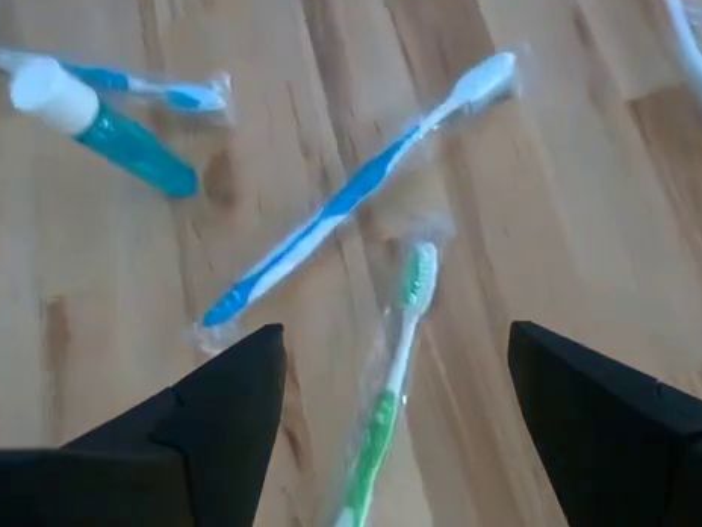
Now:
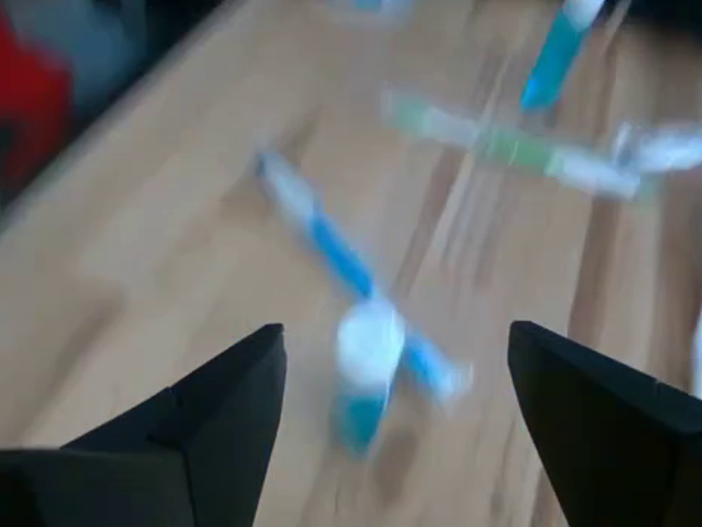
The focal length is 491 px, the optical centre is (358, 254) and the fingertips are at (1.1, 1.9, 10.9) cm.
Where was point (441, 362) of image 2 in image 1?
[195, 87]
